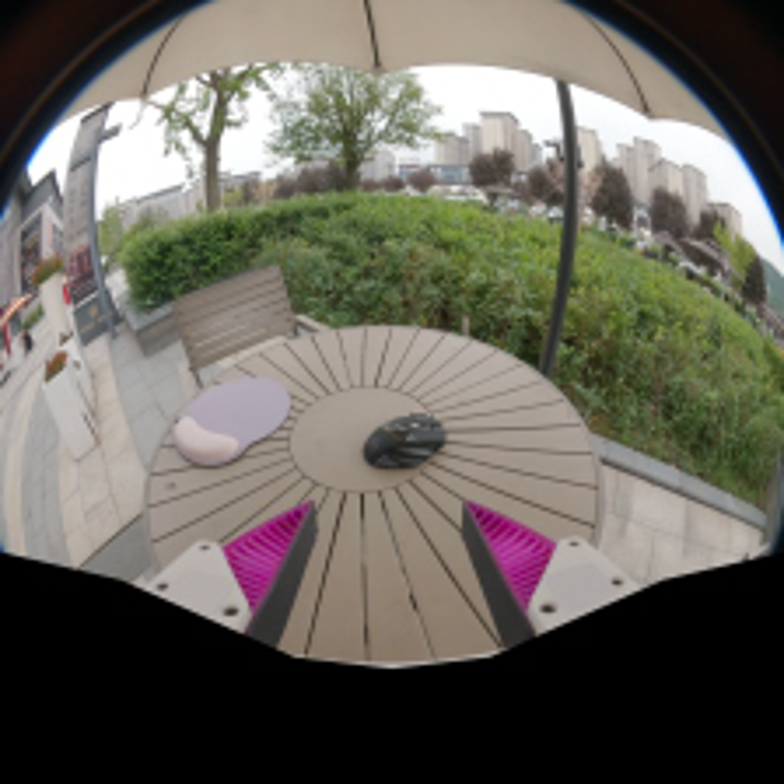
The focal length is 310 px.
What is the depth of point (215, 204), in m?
3.515
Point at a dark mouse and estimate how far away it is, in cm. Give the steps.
Location: (407, 442)
Opposite edges: (365, 441), (442, 441)
Apparent size = 442 − 365 = 77 px
True size ≈ 11.6 cm
Distance = focal length × true size ÷ apparent size = 310 × 11.6 ÷ 77 = 46.7 cm
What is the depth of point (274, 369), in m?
0.668
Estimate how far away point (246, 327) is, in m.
1.106
